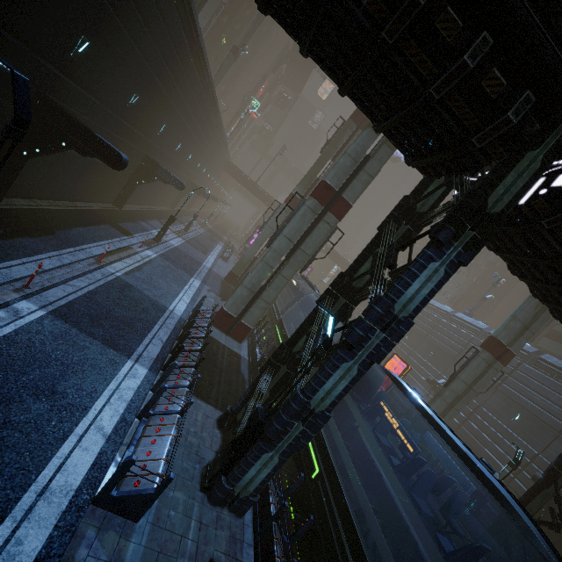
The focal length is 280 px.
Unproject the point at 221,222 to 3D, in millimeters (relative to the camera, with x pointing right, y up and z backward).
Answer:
(-16269, 16028, -77125)

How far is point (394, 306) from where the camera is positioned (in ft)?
21.0

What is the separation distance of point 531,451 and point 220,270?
31.8 metres

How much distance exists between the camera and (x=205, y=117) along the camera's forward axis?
28453 mm

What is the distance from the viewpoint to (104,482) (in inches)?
231

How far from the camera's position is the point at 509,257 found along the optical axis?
8281mm

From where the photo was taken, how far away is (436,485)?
24.7 feet

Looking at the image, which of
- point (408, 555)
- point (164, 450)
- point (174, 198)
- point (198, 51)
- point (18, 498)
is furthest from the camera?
point (174, 198)

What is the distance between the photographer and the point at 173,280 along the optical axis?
1794 cm

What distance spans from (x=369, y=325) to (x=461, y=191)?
3.83 metres

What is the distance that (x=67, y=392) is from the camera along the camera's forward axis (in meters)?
7.00

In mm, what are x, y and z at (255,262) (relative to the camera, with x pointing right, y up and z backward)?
(-2421, 1765, -26266)

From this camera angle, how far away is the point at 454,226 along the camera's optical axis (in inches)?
239

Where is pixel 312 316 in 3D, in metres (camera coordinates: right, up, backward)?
(1.00, -1.14, -9.05)

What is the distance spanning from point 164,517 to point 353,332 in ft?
19.0

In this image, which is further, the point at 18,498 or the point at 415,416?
the point at 415,416

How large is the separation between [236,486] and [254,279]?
10225 mm

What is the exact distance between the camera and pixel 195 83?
846 inches

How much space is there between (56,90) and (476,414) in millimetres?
40080

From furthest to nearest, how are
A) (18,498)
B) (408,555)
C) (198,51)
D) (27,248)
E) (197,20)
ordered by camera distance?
(198,51) → (197,20) → (27,248) → (408,555) → (18,498)

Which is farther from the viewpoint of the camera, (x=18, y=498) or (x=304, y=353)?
(x=304, y=353)

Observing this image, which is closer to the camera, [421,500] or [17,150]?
[421,500]

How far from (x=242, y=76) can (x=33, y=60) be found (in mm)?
74960
